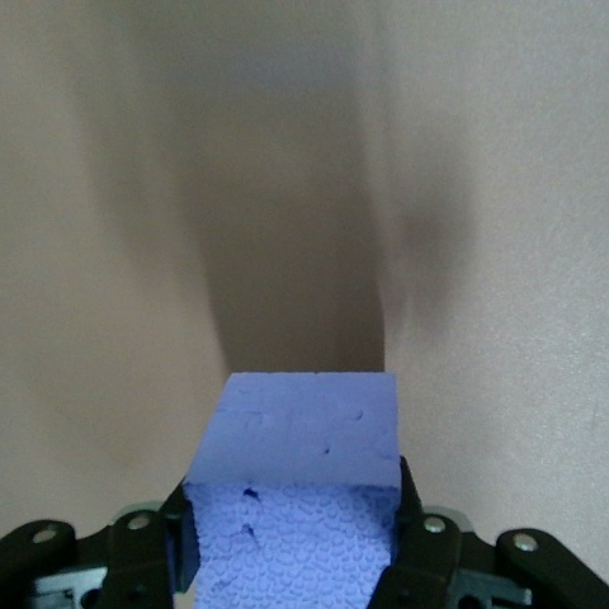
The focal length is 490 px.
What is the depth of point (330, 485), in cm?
11.8
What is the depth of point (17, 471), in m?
0.27
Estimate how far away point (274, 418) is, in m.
0.14
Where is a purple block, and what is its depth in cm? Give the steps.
Location: (292, 487)
Opposite edges: (185, 491), (399, 491)
Span in the image = 399 − 185 = 214 px
Actual span ≈ 5.3 cm
Distance from the camera = focal length × actual span / span in the image = 490 × 5.3 / 214 = 12.1 cm
